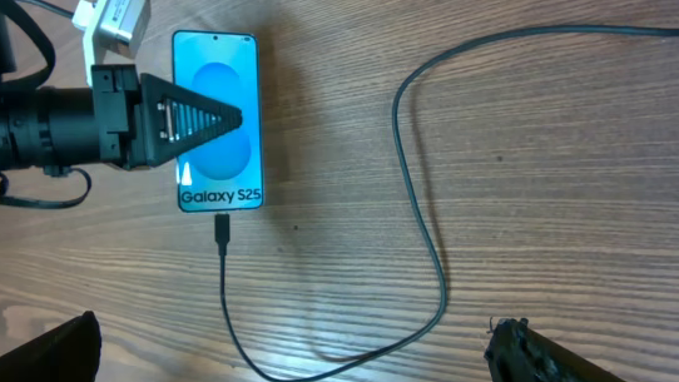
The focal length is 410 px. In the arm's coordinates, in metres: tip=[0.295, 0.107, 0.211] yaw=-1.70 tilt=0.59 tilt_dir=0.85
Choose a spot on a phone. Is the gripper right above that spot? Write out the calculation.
Phone: pixel (214, 56)
Going straight down, the gripper lands at: (450, 207)
Offset right in the image ≈ -0.177 m
Offset up in the image ≈ 0.113 m
Image right, in the arm's axes = (cos(yaw), sin(yaw)) = (cos(-1.70), sin(-1.70)) = (-0.129, -0.992)
Image up, in the arm's axes = (-sin(yaw), cos(yaw)) = (0.992, -0.129)
Move = offset right × image right + offset up × image up = -0.177 × (-0.129, -0.992) + 0.113 × (0.992, -0.129) = (0.135, 0.161) m
Goal = tip + move = (0.295, 0.107) + (0.135, 0.161) = (0.430, 0.268) m
Distance to move = √(0.135² + 0.161²) = 0.210 m
Lined up (within 0.02 m)? 0.210 ≥ 0.02, so no
